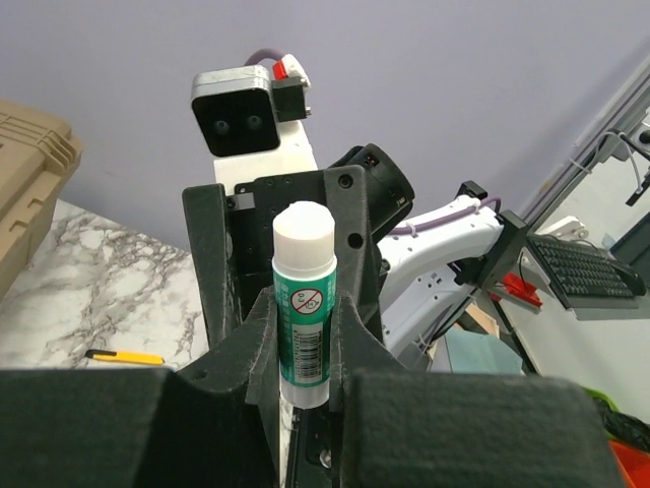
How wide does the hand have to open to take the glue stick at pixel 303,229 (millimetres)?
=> About 16 millimetres.
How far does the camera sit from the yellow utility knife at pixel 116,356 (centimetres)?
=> About 57 centimetres.
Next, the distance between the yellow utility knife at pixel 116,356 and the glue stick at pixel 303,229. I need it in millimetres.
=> About 577 millimetres.
